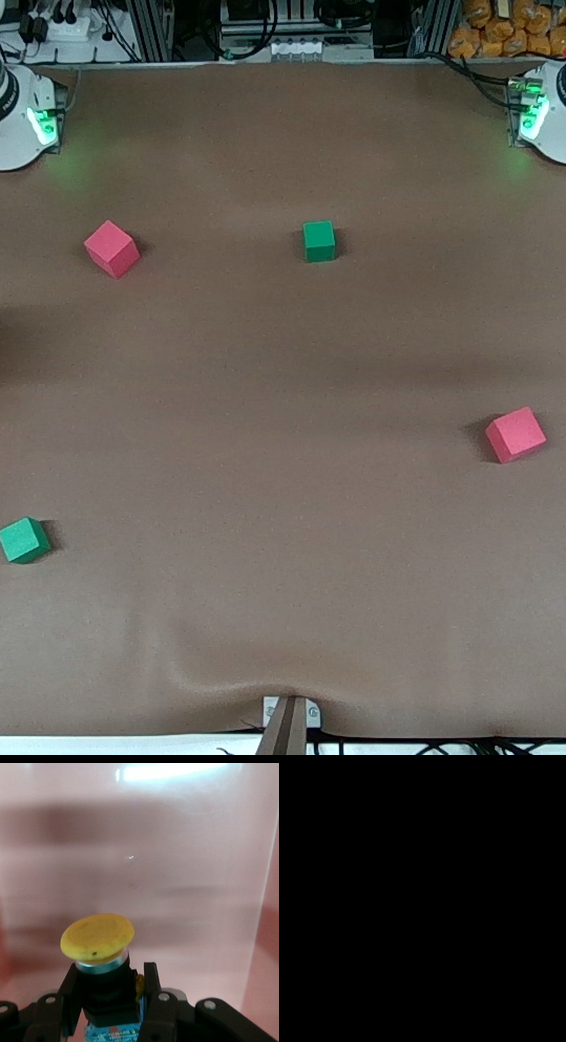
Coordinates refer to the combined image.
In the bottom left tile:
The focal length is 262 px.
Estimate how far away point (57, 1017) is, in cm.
10.2
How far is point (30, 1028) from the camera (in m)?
0.09
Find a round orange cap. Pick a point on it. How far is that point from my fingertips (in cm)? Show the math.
Where the fingertips would meet: pixel (113, 976), depth: about 16.4 cm
Round orange cap: pixel (97, 938), depth: about 13.1 cm
Forward = object depth - fingertip depth = 13.1 - 16.4 = -3.3 cm
Right of the fingertips: about -0.6 cm
Down from the fingertips: about -3.1 cm
Total distance = sqrt(forward^2 + right^2 + down^2) = sqrt((-3.3)^2 + (-0.6)^2 + (-3.1)^2) = 4.6 cm
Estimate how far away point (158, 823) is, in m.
0.20
